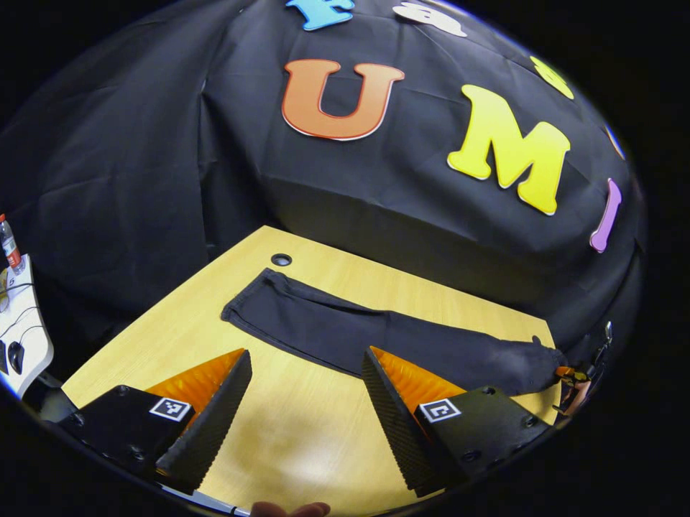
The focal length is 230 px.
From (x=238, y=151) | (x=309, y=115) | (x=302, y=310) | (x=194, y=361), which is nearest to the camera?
(x=194, y=361)

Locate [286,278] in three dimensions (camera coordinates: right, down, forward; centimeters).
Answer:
(-12.7, 5.1, 48.5)

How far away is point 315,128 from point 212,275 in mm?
482

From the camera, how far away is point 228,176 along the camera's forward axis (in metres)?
0.633

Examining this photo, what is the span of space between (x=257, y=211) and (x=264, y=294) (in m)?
0.399

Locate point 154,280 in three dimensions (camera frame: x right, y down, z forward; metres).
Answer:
(-0.681, 0.088, 0.621)

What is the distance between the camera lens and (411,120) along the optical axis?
436 mm

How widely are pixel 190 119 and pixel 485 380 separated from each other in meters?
1.095

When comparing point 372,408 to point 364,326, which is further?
point 364,326

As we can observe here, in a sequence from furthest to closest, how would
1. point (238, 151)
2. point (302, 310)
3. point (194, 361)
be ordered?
point (238, 151) → point (302, 310) → point (194, 361)

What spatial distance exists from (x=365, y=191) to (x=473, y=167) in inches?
11.21

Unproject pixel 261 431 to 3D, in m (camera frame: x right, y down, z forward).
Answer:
(-0.097, 0.257, 0.202)

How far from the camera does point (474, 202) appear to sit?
19.28 inches

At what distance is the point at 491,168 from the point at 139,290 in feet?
3.881

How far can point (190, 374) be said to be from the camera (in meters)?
0.088

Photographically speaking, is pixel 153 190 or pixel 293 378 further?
pixel 153 190

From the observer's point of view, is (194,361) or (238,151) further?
(238,151)

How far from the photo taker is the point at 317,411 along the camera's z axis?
256 mm

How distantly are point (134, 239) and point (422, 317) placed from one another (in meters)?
0.887

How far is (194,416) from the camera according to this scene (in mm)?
56

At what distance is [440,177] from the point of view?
0.488m

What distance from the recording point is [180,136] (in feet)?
1.536

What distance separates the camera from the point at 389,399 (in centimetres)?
9.0
